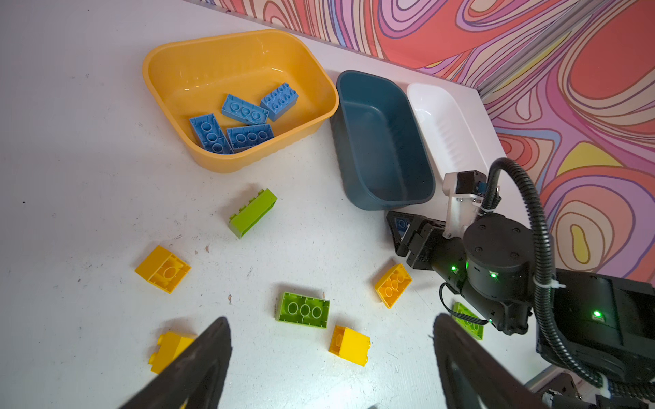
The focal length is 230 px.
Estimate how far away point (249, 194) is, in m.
0.33
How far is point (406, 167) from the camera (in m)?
0.46
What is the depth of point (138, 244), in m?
0.26
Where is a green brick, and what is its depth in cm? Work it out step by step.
Position in the image: (242, 222)
Endpoints: (232, 230), (271, 192)
Apparent size = √((271 − 232)² + (230 − 192)²) = 54 px
Physical size ≈ 6.7 cm
Distance = focal length × physical size / apparent size = 230 × 6.7 / 54 = 28.5 cm
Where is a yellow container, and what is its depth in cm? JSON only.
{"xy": [242, 64], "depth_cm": 37.4}
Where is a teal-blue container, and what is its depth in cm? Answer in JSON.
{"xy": [387, 176], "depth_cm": 45.1}
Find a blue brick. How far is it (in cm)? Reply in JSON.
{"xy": [280, 100], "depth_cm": 38.0}
